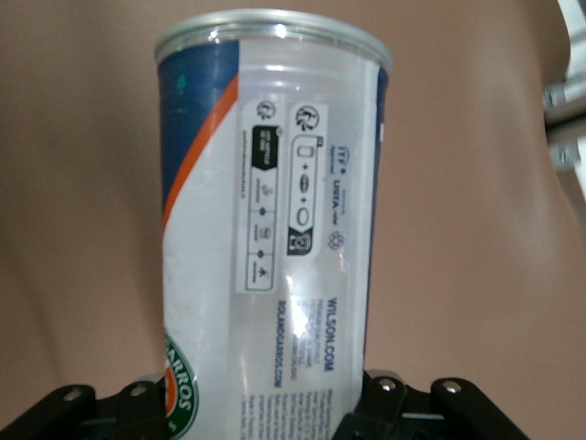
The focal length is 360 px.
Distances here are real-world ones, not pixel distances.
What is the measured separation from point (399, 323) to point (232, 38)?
28.3 centimetres

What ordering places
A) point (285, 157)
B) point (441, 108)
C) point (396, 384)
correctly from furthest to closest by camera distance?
point (441, 108) > point (396, 384) > point (285, 157)

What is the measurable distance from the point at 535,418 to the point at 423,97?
0.321 meters

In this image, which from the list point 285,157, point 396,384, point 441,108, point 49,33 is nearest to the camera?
point 285,157

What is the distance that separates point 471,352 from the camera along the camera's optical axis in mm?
324

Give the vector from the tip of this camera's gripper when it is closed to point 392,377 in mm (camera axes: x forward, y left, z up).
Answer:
(-45, -43, 7)

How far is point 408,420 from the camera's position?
3.95 inches

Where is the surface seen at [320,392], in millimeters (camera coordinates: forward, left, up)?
(99, -7, -48)

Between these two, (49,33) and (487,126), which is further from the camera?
(487,126)

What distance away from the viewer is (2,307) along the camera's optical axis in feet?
0.815

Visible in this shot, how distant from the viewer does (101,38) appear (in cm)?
27.2

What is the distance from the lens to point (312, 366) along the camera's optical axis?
0.097 m

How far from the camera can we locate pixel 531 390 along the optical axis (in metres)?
0.334

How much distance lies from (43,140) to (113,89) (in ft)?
0.207

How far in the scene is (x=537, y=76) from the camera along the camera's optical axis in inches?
14.12

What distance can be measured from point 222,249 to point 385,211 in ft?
0.805

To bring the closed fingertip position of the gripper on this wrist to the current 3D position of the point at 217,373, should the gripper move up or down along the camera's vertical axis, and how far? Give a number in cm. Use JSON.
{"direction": "up", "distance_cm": 2.0}

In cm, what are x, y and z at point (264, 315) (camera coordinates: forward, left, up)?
(9.3, 0.8, -2.5)

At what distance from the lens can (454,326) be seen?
32.2cm

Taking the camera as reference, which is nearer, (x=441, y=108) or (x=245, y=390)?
(x=245, y=390)

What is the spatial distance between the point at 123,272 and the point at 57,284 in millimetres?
46

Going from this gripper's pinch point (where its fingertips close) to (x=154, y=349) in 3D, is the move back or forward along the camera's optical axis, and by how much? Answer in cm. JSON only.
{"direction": "forward", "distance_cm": 10.4}

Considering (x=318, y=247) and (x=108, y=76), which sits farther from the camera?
(x=108, y=76)

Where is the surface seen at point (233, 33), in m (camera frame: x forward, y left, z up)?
(0.087, 0.015, 0.046)

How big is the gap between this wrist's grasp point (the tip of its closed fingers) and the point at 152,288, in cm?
14.5

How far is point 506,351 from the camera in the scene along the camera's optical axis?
1.087 ft

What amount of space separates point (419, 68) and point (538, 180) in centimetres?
16.4
